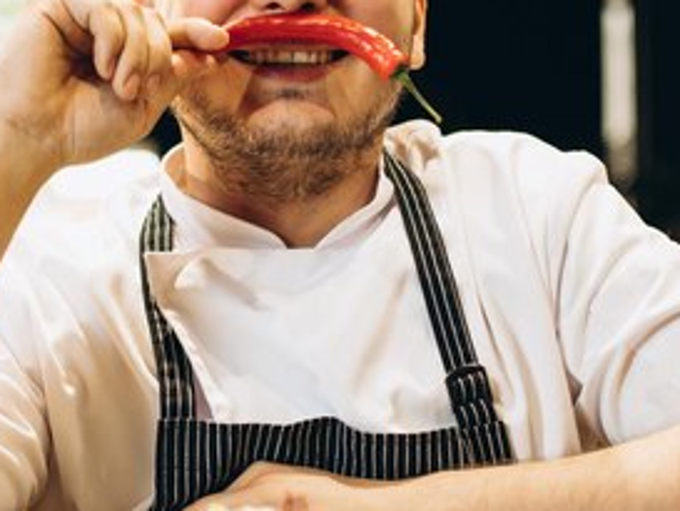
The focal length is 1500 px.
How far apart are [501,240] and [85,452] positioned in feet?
1.71

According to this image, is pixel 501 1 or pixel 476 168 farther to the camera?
pixel 501 1

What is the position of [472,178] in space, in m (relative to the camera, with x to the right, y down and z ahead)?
(0.16, -0.09, 1.81)

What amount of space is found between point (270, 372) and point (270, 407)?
0.04 m

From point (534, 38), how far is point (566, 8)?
211 millimetres

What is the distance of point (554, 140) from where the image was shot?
6630 mm

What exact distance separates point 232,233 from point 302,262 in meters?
0.09

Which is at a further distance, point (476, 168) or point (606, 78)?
point (606, 78)

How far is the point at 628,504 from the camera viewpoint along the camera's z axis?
1386 millimetres

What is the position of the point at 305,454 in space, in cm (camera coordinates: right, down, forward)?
(-4, 20, 155)

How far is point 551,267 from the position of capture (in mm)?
1717

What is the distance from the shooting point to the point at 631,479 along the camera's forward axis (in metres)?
1.40

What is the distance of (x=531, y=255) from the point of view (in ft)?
5.59

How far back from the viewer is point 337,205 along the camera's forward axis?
1763mm

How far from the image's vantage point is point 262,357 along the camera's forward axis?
5.40 feet

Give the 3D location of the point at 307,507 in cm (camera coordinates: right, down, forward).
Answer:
(-3, 23, 140)

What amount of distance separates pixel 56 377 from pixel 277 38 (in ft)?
1.42

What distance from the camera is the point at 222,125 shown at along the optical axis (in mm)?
1646

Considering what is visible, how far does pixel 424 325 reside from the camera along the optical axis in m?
1.68

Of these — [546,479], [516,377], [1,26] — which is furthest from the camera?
[1,26]

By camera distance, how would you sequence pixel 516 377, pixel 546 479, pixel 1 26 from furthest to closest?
1. pixel 1 26
2. pixel 516 377
3. pixel 546 479

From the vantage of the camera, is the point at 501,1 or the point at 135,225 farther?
the point at 501,1

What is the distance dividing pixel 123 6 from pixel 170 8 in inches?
9.0
